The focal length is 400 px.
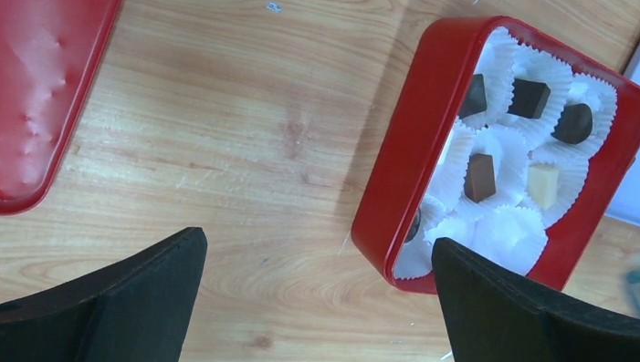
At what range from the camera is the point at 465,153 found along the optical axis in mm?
292

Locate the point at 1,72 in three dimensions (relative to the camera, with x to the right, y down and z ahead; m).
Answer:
(-0.162, -0.055, 0.199)

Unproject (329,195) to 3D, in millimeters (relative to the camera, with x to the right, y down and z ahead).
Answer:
(6, 11, 290)

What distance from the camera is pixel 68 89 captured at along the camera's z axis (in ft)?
0.694

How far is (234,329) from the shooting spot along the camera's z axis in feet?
0.984

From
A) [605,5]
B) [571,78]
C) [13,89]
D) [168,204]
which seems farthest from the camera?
[605,5]

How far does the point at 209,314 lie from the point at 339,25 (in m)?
0.221

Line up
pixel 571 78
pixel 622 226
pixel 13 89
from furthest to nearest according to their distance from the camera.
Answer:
pixel 622 226 → pixel 571 78 → pixel 13 89

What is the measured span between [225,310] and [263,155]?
0.401 ft

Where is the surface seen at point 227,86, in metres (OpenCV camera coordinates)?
(-0.056, -0.057, 0.240)

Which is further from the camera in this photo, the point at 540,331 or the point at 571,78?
the point at 571,78

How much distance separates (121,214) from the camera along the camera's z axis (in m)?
0.243

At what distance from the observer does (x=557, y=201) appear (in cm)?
34.0

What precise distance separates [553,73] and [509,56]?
1.58 inches

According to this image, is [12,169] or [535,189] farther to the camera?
[535,189]

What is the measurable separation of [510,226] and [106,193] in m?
0.308

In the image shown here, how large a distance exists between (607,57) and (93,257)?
1.410 ft

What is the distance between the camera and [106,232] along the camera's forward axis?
244 millimetres

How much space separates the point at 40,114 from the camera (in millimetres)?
211

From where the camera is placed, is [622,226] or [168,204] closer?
[168,204]

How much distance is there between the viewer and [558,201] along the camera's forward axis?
13.39 inches

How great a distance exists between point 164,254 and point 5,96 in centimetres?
16.3

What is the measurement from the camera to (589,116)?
0.322 m
